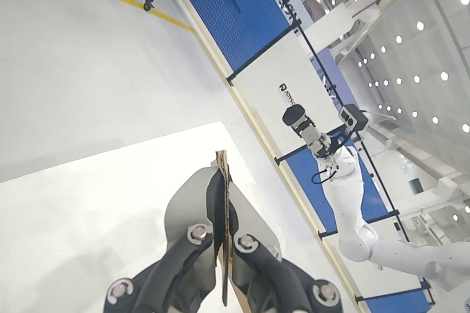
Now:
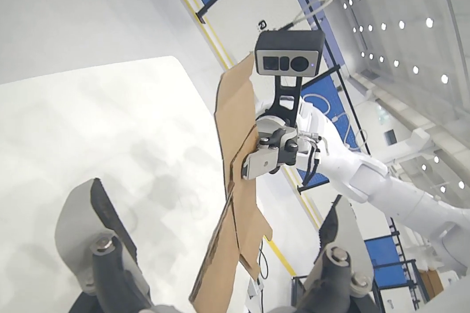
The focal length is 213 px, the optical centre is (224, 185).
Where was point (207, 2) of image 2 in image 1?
[236, 69]
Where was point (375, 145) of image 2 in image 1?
[399, 194]
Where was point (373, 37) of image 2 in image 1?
[389, 91]
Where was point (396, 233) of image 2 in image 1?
[427, 287]
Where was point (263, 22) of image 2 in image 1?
[283, 85]
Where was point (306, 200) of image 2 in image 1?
[329, 248]
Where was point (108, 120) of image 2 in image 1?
[182, 166]
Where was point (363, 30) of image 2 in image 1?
[379, 85]
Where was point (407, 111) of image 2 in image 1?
[431, 160]
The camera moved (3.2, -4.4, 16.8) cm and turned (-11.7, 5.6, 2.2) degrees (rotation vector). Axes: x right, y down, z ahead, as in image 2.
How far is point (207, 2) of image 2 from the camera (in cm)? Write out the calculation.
Same point in image 1: (236, 69)
Lens distortion: too large to triangulate
Depth ≈ 250.6 cm
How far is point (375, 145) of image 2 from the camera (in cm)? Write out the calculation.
Same point in image 1: (399, 194)
Lens distortion: too large to triangulate
Depth ≈ 525.7 cm
